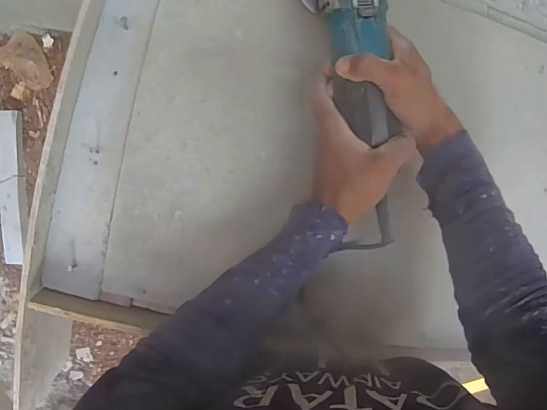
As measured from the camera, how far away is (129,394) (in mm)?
333

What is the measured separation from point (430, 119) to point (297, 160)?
16.4 cm

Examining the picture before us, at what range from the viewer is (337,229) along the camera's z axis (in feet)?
1.38

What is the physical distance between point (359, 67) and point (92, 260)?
0.36 metres

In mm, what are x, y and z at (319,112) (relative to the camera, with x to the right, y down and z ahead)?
(47, -92, 446)

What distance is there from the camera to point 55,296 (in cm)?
48.2

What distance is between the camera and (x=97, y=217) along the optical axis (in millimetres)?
494

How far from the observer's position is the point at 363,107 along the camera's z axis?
42.8 centimetres

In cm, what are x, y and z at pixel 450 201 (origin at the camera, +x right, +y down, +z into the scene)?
(17.4, 0.1, 42.4)

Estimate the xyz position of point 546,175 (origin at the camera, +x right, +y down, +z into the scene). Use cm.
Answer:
(39.9, -2.9, 57.8)

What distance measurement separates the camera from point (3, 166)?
49.54 inches

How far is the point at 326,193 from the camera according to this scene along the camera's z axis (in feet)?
1.39

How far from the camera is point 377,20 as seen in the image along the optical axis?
1.352 feet

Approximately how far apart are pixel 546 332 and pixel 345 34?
34.3 centimetres

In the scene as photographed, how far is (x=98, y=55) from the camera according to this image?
47.6 centimetres
